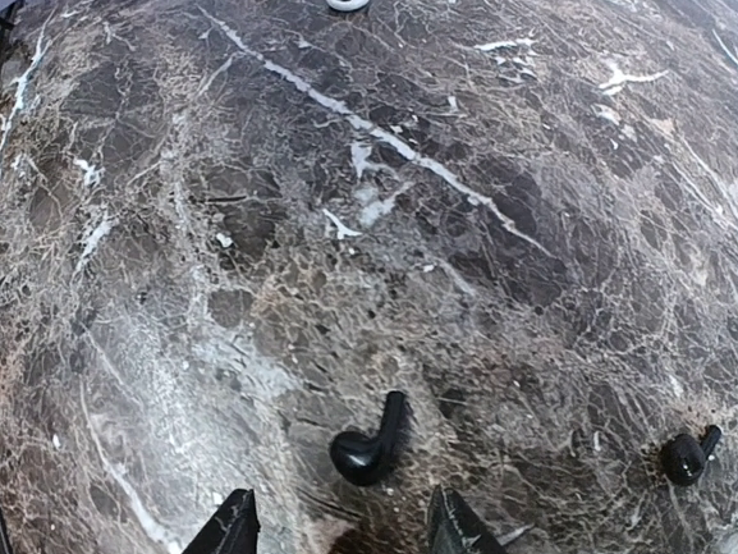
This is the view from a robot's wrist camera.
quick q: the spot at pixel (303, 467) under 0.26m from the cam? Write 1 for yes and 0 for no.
1

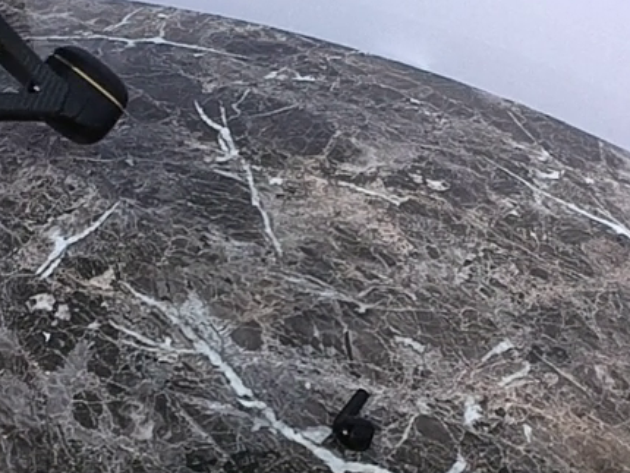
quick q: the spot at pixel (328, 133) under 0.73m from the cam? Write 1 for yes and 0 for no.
1

